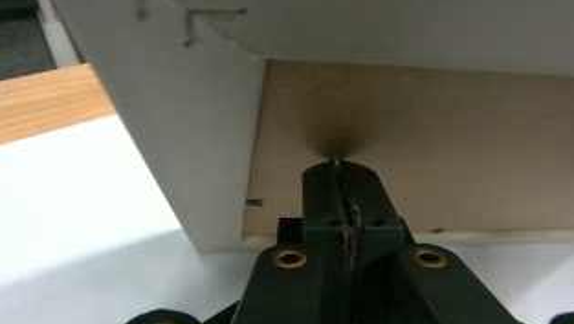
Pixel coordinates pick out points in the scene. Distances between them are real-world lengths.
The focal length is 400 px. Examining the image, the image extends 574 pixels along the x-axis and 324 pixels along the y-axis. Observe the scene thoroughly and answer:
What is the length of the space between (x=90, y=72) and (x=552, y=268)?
366mm

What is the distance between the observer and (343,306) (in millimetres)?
81

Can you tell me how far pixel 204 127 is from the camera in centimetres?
8.1

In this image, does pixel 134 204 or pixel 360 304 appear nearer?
pixel 360 304

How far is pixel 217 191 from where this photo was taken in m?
0.122

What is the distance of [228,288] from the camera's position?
200 millimetres

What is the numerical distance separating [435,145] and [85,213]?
0.195 m

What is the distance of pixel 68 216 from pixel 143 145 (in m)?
0.161

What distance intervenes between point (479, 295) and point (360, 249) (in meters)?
0.023

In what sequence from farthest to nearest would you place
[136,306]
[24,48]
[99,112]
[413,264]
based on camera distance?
1. [24,48]
2. [99,112]
3. [136,306]
4. [413,264]

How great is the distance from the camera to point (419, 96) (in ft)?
0.266

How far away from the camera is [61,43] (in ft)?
4.415

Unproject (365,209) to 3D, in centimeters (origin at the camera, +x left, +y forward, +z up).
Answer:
(-1.6, 8.2, -1.0)

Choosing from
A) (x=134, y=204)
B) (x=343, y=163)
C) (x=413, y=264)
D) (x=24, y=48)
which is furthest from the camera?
(x=24, y=48)

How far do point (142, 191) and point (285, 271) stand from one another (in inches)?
7.40

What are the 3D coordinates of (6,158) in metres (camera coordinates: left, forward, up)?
(0.169, 0.242, 0.002)

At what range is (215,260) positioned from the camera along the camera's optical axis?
0.687 ft

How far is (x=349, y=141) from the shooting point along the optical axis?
97mm

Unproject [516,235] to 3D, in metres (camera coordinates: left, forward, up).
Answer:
(-0.139, 0.233, -0.044)

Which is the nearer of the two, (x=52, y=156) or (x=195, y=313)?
(x=195, y=313)

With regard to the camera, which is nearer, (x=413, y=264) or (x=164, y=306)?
(x=413, y=264)

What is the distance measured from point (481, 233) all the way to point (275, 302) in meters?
0.205

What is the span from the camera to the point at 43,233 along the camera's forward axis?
0.690 ft
